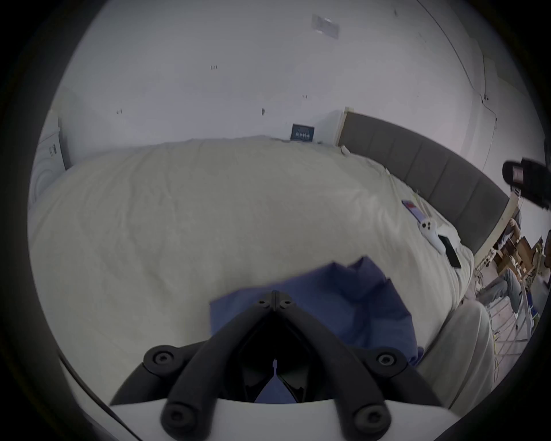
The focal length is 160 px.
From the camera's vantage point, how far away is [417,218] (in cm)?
44.1

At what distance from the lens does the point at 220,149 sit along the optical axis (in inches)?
25.56

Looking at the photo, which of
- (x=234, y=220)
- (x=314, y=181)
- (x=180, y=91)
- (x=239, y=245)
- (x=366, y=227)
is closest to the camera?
(x=239, y=245)

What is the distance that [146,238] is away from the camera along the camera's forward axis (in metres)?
0.230

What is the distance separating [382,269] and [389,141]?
757mm

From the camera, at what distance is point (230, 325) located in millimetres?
67

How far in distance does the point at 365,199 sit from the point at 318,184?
15.6 centimetres

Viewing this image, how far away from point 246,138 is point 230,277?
889 millimetres

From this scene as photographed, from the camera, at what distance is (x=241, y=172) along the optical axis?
0.470 metres

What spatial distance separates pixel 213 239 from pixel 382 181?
69.8 cm

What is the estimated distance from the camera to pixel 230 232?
283 mm

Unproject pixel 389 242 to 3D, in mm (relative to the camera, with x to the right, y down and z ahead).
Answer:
(276, 52, 330)

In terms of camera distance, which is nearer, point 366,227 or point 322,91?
point 366,227

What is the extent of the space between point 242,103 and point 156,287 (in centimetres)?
104.7

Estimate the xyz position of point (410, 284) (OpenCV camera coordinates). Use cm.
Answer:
(27.3, 13.0, 24.0)

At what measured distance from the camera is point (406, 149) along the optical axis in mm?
571

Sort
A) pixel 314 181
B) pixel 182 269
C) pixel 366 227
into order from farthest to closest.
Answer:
pixel 314 181 > pixel 366 227 > pixel 182 269

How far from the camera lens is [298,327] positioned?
0.067 meters

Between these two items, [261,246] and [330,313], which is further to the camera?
[261,246]

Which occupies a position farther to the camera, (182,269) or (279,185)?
(279,185)

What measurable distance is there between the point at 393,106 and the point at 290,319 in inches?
73.64

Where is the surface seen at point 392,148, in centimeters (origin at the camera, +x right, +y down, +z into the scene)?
(60.5, -37.8, 65.3)

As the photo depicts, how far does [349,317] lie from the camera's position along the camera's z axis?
18.4cm
